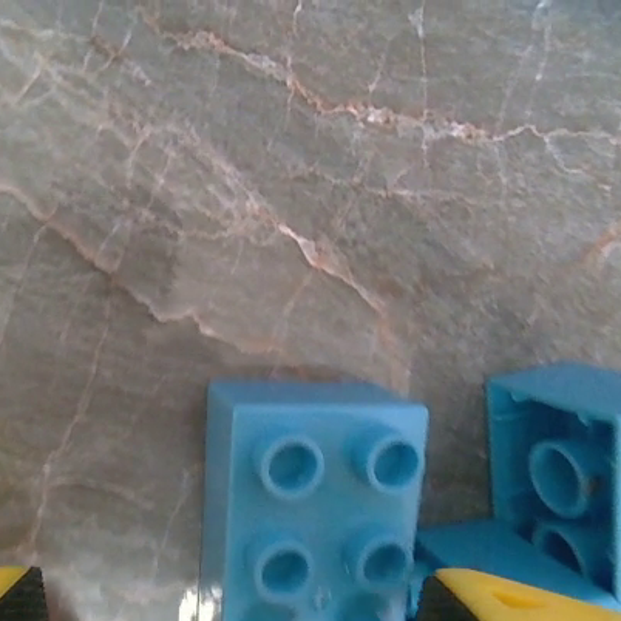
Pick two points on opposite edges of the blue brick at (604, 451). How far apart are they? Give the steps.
Actual span ≈ 3.7 cm
Opposite edges: (600, 585), (607, 371)
Apparent span = sqrt((607 - 600)^2 + (585 - 371)^2) = 214 px
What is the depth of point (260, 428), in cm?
9.0
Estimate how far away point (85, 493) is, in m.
0.10
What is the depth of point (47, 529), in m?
0.10
